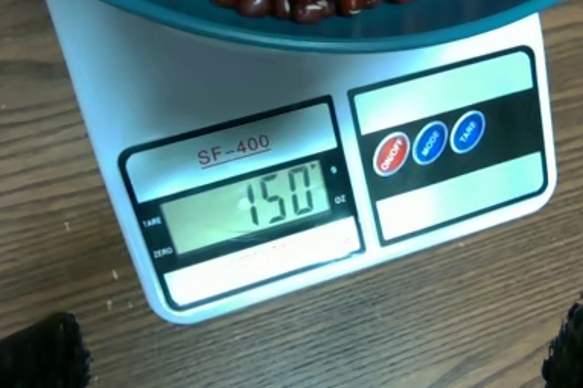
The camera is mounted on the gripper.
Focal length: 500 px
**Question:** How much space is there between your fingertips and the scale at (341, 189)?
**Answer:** 7.6 cm

